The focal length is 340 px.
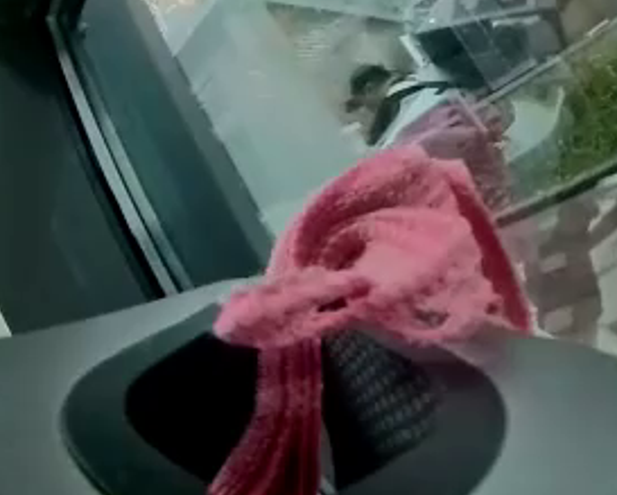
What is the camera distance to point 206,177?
0.878 ft

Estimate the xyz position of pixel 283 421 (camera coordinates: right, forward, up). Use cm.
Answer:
(-0.7, 11.2, -5.6)

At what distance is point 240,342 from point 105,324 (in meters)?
0.035

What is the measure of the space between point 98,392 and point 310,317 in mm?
59

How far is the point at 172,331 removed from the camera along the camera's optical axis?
3.21 inches

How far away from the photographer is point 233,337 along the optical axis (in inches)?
3.65

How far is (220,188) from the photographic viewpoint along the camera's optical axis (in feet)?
0.898

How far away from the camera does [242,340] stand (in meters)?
0.096

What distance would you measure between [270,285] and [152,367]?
0.043 m

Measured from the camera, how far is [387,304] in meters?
0.099

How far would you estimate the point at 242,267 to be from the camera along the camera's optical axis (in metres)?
0.276

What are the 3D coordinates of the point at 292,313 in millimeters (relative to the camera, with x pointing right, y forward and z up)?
(-4, 103, -19)

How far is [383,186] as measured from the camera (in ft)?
0.346

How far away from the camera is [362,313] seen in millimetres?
100

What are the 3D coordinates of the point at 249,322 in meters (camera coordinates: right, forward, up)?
(-0.016, 0.097, -0.021)
